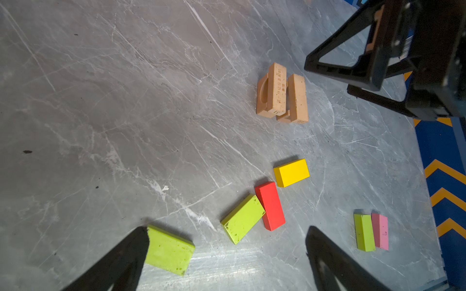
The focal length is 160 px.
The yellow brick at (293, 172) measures 3.2 cm across.
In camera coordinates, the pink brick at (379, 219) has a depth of 33.4 cm.
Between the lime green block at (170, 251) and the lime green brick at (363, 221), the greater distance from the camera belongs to the lime green brick.
